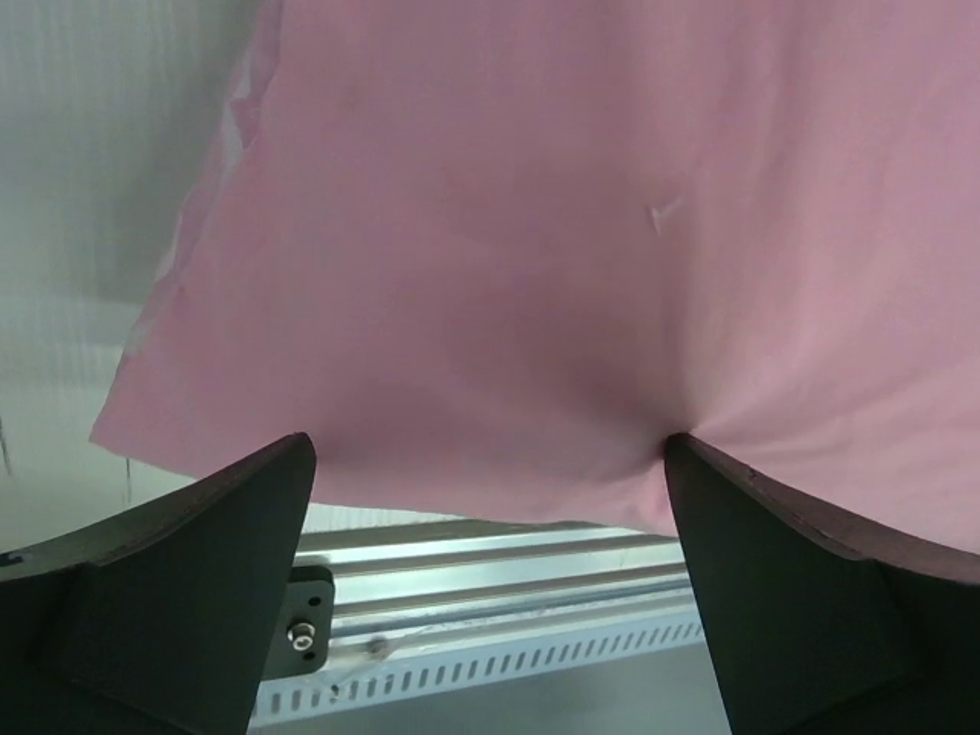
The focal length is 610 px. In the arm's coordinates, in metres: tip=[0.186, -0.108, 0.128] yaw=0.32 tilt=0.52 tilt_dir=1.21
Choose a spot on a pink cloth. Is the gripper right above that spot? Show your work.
Pink cloth: pixel (501, 244)
Going straight down, the gripper lands at: (454, 404)
Gap right in the image ≈ 0.014 m
Gap up in the image ≈ 0.044 m
Image right, in the arm's axes = (cos(yaw), sin(yaw)) = (cos(0.32), sin(0.32)) = (0.949, 0.315)
Image up, in the arm's axes = (-sin(yaw), cos(yaw)) = (-0.315, 0.949)
Move = gap right · image right + gap up · image up = 0.014 · (0.949, 0.315) + 0.044 · (-0.315, 0.949) = (-0.001, 0.046) m
Goal = tip + move = (0.186, -0.108) + (-0.001, 0.046) = (0.185, -0.062) m
Length of the move = √((-0.001)² + 0.046²) = 0.046 m
Lined up (within 0.02 m)? 0.046 ≥ 0.02, so no
